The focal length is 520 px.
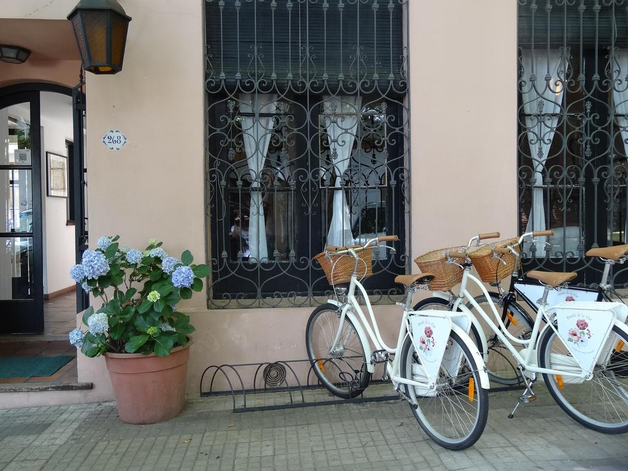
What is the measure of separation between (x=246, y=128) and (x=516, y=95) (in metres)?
2.38

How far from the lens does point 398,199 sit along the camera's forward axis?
4.72 m

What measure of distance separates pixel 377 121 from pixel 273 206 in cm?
122

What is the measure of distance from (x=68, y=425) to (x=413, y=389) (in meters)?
2.49

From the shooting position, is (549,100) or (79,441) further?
(549,100)

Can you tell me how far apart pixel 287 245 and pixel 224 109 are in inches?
52.5

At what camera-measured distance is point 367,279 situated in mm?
4688

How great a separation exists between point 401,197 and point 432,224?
407mm

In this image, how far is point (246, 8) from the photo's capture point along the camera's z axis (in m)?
4.50

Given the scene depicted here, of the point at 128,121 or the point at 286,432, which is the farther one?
the point at 128,121

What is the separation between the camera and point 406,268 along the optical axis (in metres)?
4.59

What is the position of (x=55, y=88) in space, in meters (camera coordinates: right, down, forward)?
(-2.87, -1.63, 5.73)

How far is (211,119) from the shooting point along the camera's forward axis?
14.8 ft

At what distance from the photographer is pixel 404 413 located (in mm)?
3785

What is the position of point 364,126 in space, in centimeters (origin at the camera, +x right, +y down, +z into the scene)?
(46, -98, 465)

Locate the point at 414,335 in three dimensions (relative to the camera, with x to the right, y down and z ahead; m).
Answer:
(0.64, 0.64, 3.29)

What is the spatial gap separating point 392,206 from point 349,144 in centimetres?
68

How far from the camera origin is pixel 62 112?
736cm

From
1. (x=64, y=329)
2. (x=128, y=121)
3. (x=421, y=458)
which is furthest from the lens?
(x=64, y=329)

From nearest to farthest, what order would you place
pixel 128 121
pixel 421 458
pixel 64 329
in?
pixel 421 458 → pixel 128 121 → pixel 64 329

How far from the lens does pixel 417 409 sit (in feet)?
11.0

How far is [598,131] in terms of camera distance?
191 inches
